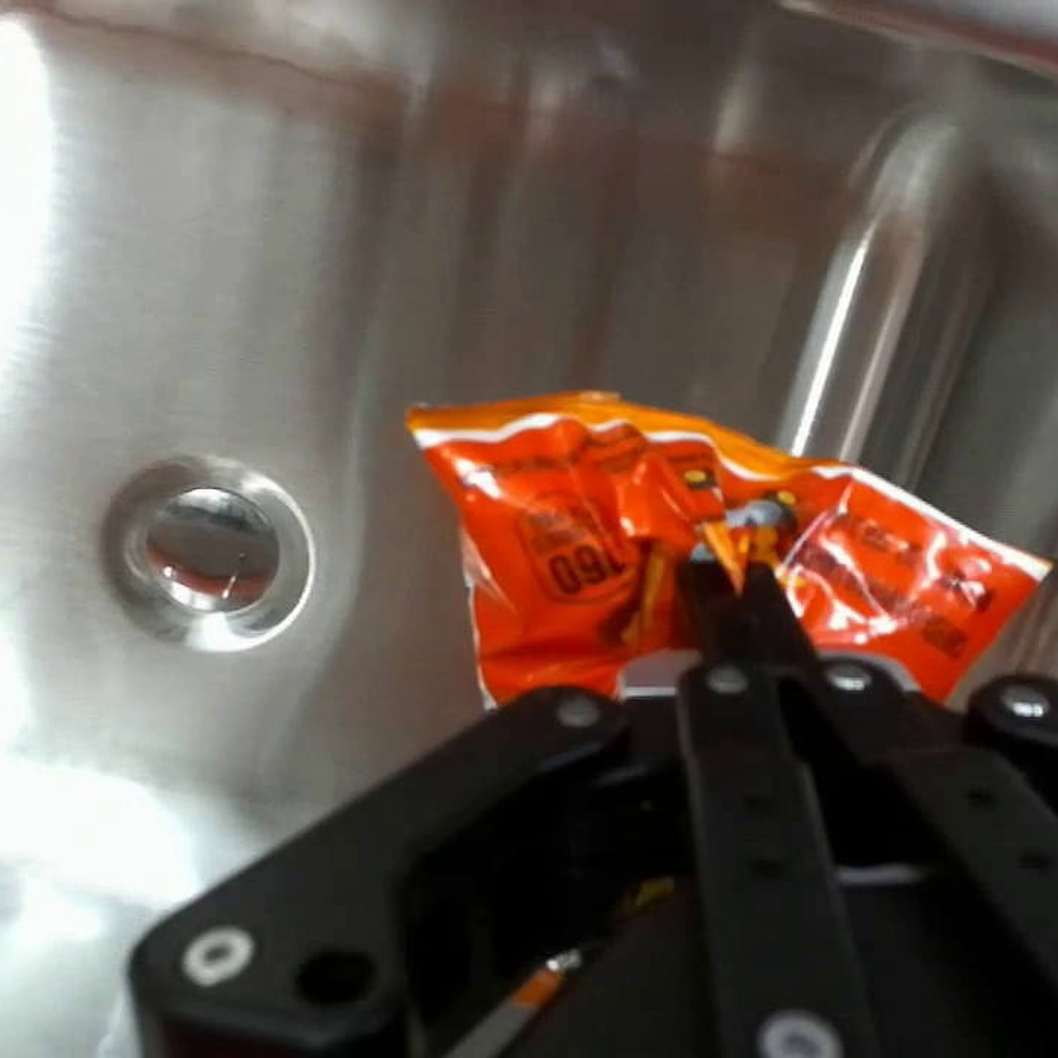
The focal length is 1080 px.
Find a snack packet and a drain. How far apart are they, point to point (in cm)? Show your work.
Snack packet: pixel (610, 490), depth ≈ 17.0 cm
Drain: pixel (204, 526), depth ≈ 34.7 cm
Gap across the image ≈ 11.8 cm
Depth gap = 34.7 - 17.0 = 17.7 cm
Straight-line distance = √(gap across the image² + depth gap²) = √(11.8² + 17.7²) = 21.3 cm
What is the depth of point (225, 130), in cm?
31.0
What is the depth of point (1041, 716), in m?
0.117
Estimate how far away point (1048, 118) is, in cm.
22.7
